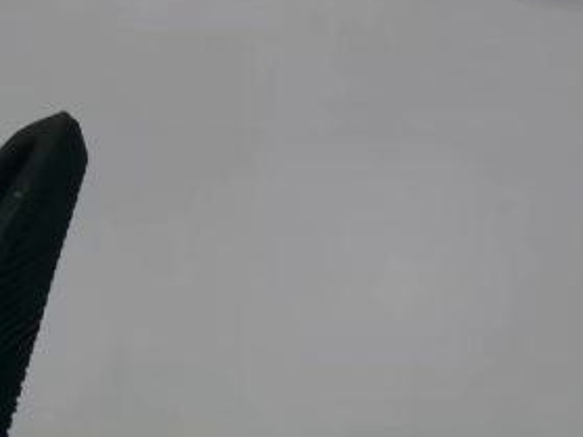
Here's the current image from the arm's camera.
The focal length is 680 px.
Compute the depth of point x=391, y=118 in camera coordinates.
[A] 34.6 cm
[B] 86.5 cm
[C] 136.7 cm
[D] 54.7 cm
[A]
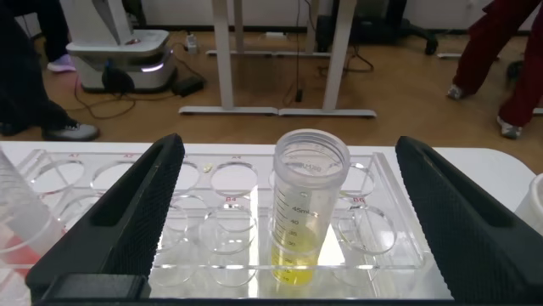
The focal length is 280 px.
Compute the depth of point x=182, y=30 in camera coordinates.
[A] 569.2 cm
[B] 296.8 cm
[B]
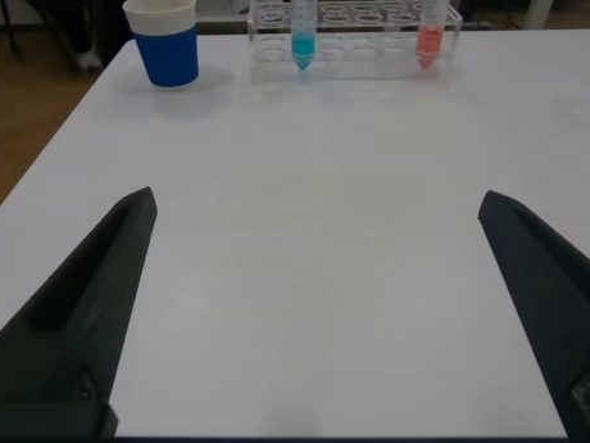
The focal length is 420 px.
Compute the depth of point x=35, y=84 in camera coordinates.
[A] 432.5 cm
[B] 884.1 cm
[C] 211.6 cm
[C]
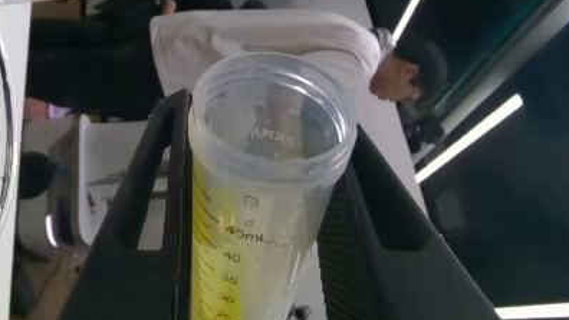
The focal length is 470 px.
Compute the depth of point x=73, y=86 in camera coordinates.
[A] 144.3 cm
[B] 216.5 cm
[A]
